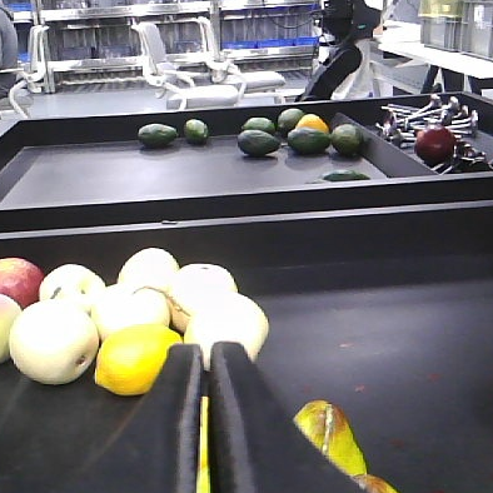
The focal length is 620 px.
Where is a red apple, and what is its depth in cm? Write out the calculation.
Location: (436, 142)
Endpoints: (421, 130), (449, 158)
Span in the image = √((449 - 421)² + (158 - 130)²) = 40 px
True span ≈ 7.6 cm
Distance = focal length · true span / span in the image = 620 · 7.6 / 40 = 117.8 cm
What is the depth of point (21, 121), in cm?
156.5
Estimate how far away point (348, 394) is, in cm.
58.1
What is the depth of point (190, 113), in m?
1.585
